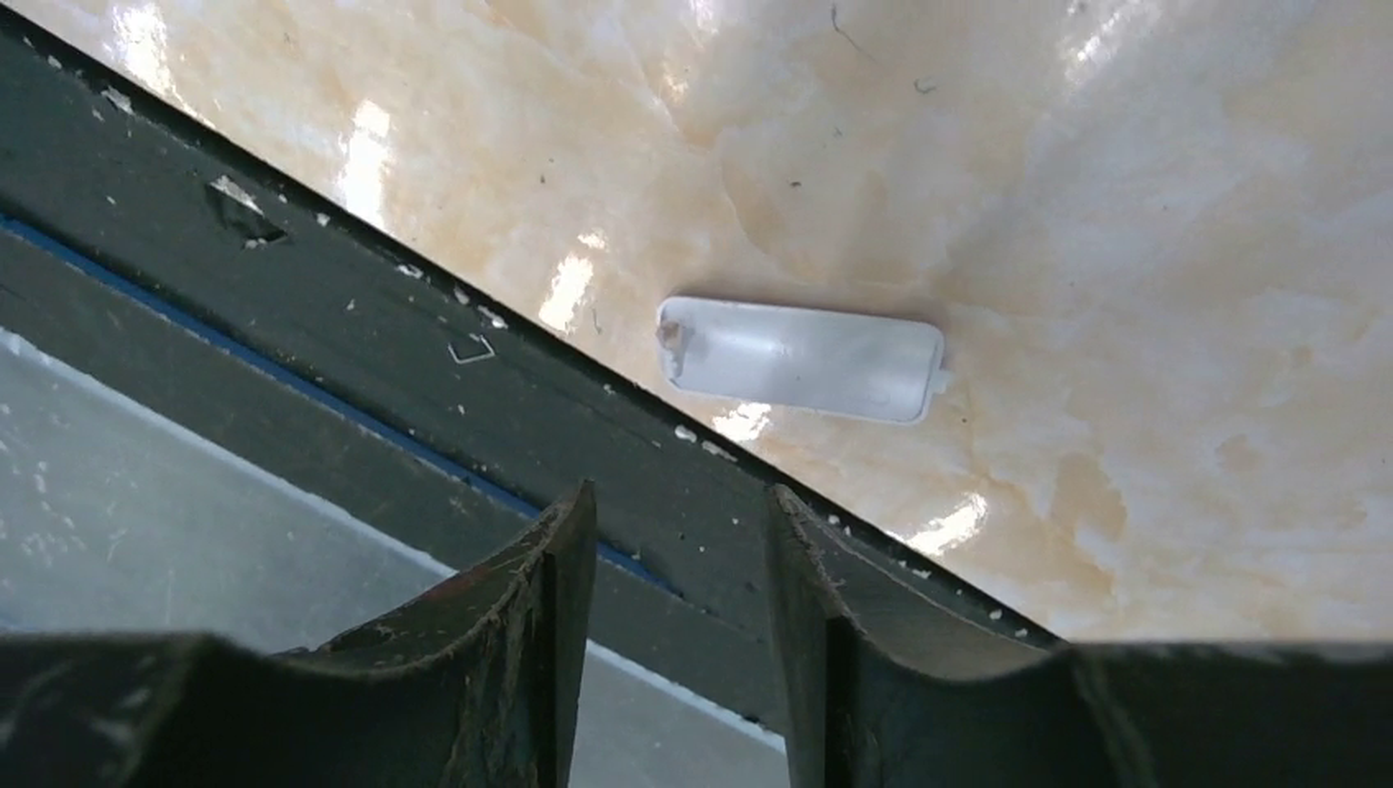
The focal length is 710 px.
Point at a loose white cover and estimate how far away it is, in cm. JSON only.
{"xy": [802, 360], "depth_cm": 15.7}
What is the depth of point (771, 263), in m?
0.143
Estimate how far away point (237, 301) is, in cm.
19.1
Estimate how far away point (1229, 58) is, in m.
0.101
